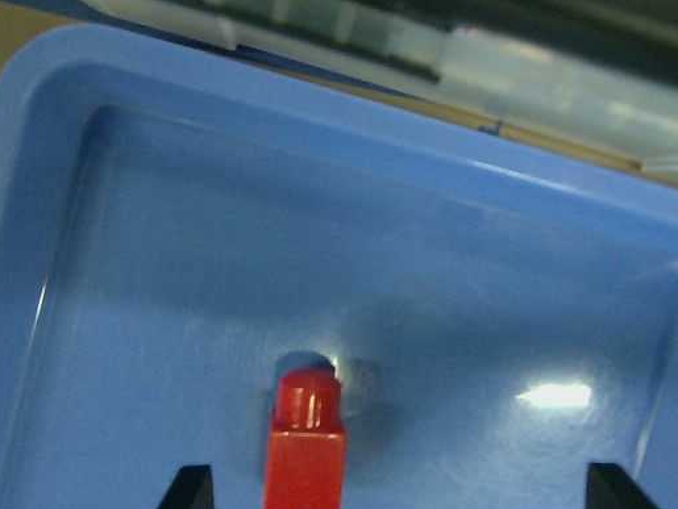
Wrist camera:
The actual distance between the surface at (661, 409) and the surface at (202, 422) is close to 8.5 in.
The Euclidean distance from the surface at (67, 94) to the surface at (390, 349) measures 6.7 in.
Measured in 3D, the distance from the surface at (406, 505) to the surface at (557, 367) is 3.8 in.
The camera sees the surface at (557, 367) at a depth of 11.2 in.
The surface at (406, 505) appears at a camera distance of 11.1 in.
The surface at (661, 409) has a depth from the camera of 11.3 in.
